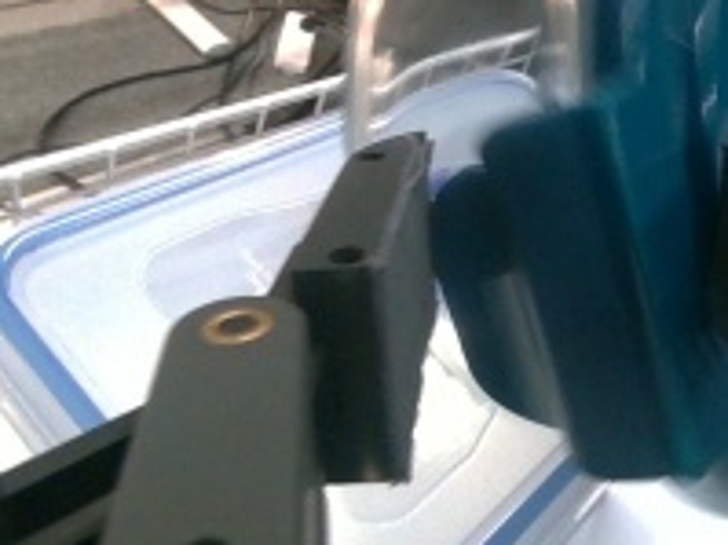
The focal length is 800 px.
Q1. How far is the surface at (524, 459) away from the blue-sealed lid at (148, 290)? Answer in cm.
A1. 9.1 centimetres

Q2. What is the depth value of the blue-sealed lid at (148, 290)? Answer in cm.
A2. 18.7 centimetres

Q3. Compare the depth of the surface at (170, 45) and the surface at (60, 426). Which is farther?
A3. The surface at (170, 45)

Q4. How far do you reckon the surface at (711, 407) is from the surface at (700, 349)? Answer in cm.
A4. 1.2 centimetres

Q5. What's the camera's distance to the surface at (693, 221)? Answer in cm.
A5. 10.7 centimetres

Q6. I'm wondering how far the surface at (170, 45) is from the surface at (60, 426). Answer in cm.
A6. 174.2 centimetres

